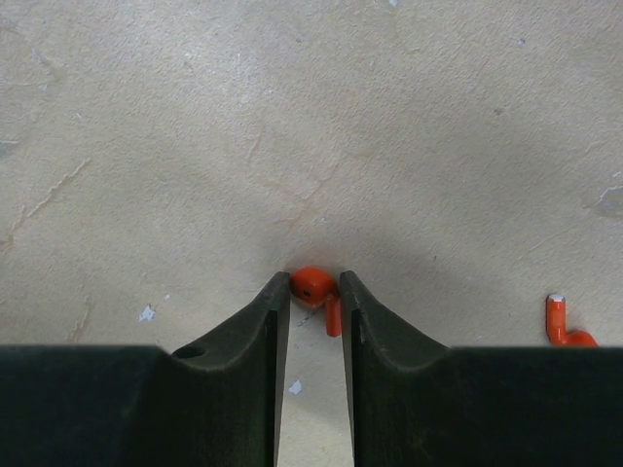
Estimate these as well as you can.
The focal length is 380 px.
Prompt: How far off is the spot at [119, 120] from the spot at [226, 299], in cm? Roughly is fine.
Response: 8 cm

Prompt: is the spot at [226, 299] further away than 7 cm from cam
Response: Yes

Prompt: How much distance separates the camera from the spot at [389, 145], in cm? Roughly is fine.
Response: 14 cm

Prompt: Which is the closer of the two, the spot at [182, 294] or the spot at [119, 120]?
Response: The spot at [119, 120]

